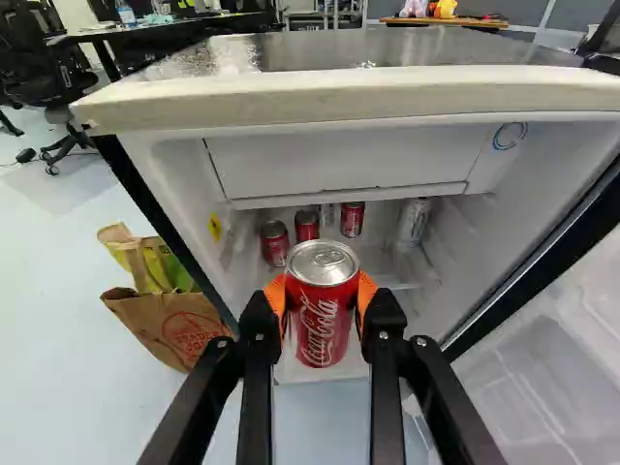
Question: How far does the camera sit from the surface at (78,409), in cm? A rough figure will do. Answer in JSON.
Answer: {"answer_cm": 69}

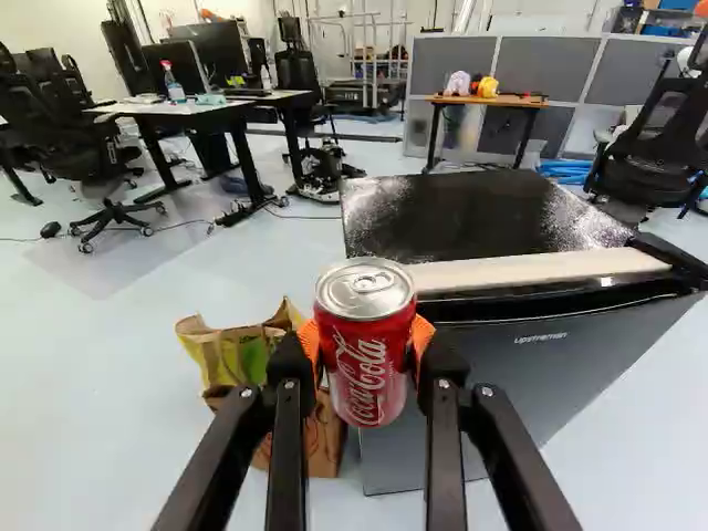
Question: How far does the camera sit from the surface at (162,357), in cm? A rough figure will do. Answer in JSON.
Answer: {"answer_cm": 116}

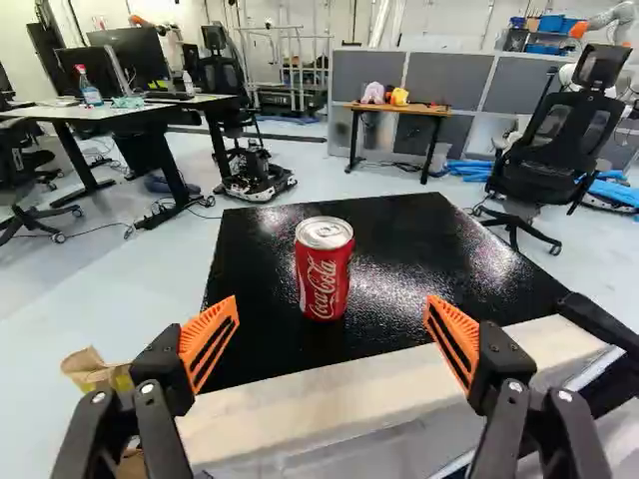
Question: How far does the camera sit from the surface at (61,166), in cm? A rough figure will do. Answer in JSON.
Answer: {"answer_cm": 251}

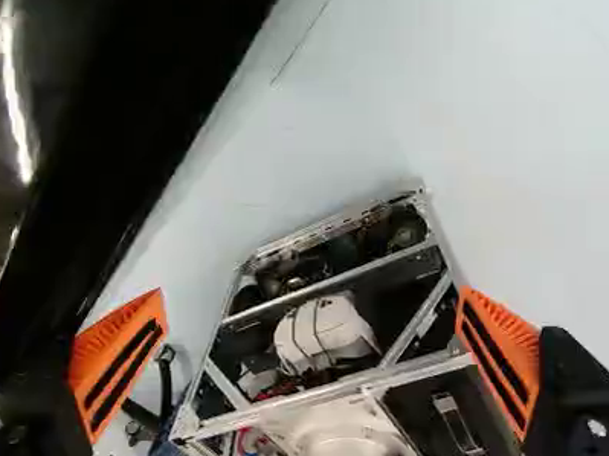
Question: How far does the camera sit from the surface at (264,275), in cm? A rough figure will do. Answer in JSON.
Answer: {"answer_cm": 101}

